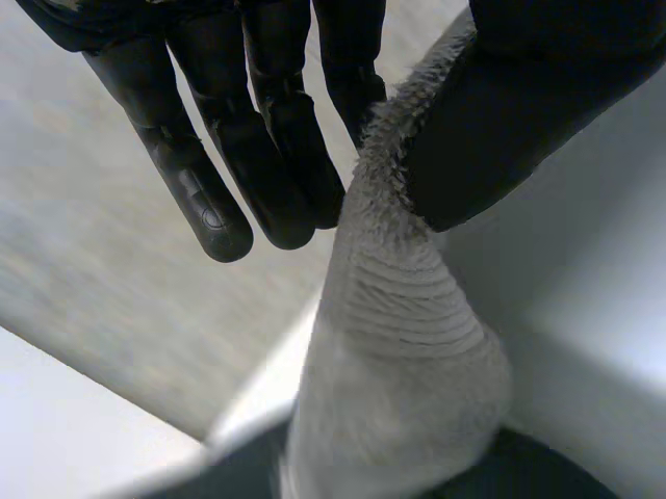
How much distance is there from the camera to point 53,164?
1.750 feet

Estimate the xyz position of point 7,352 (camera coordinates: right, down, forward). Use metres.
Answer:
(-0.417, 0.128, 0.517)

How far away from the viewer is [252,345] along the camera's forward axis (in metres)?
0.628

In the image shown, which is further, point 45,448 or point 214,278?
point 214,278

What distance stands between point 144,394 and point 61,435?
5.70 inches

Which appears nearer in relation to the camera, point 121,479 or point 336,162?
point 121,479

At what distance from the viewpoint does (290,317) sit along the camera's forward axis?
0.634 metres

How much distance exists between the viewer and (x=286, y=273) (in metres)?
0.622

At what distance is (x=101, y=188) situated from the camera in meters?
0.550

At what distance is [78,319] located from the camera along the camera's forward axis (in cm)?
57.0

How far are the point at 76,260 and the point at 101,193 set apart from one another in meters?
0.099

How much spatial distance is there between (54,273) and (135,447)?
0.258 m

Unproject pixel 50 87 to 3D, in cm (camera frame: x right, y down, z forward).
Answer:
(-36.4, -21.2, 51.9)

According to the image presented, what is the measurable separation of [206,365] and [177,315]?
89 millimetres

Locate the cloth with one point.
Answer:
(395, 344)

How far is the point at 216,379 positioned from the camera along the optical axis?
0.625 meters

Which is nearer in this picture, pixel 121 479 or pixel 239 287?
pixel 121 479

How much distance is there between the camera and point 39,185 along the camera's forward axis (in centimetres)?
53.4
